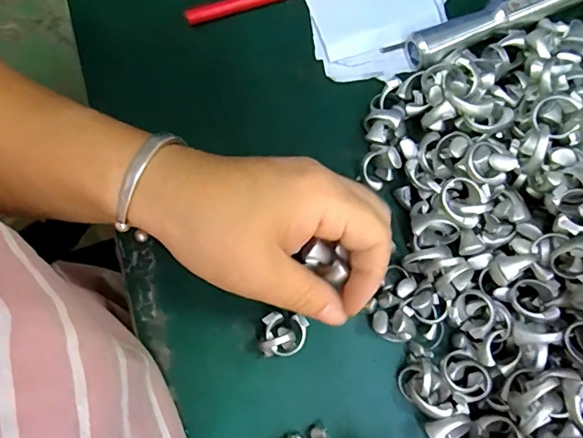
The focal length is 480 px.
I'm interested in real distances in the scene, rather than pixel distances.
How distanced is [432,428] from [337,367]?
59 mm

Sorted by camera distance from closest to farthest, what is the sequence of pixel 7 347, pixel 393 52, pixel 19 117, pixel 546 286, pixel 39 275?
pixel 7 347
pixel 39 275
pixel 19 117
pixel 546 286
pixel 393 52

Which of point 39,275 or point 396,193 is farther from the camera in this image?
point 396,193

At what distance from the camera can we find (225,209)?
195 millimetres

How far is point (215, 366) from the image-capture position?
280 millimetres

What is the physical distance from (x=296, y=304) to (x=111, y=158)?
0.102 metres

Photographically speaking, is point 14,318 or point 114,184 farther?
point 114,184

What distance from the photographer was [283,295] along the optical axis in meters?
0.214

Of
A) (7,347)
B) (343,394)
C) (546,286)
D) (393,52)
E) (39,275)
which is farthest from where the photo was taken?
(393,52)

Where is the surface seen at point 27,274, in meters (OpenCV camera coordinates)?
(-0.104, 0.022, 0.191)

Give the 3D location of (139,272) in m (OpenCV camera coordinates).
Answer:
(-0.091, 0.032, 0.288)

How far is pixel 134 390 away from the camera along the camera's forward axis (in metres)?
0.228

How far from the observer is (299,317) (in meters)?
0.269

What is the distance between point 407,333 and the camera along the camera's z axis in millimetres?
269

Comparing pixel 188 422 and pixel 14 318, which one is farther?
pixel 188 422

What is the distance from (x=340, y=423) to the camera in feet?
0.903

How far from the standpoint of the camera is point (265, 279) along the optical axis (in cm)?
20.8

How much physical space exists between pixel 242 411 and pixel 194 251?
0.122 metres

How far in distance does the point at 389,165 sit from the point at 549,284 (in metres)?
0.105

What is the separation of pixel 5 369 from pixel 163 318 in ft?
0.404

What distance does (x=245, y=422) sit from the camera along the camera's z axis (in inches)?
10.79

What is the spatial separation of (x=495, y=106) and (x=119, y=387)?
23.5 cm

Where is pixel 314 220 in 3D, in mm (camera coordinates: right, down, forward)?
(10, 0, 204)
